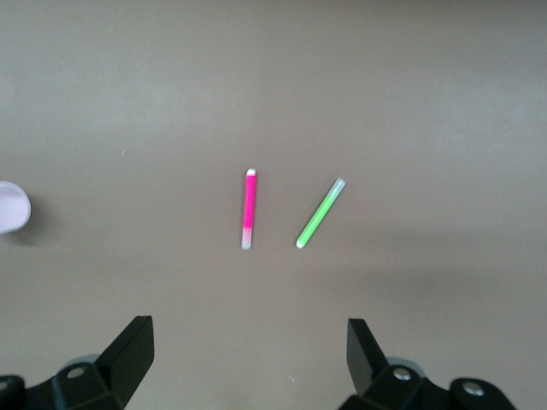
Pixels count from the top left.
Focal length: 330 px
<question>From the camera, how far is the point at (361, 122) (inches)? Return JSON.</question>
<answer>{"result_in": 21}</answer>
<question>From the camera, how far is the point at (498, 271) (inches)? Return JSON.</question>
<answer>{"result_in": 22}</answer>
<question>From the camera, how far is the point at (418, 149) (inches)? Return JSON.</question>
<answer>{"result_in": 21}</answer>
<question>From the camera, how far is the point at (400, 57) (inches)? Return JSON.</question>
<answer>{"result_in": 20}</answer>
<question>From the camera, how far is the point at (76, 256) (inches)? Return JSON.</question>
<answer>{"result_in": 23}</answer>
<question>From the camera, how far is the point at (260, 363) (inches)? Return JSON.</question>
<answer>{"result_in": 24}</answer>
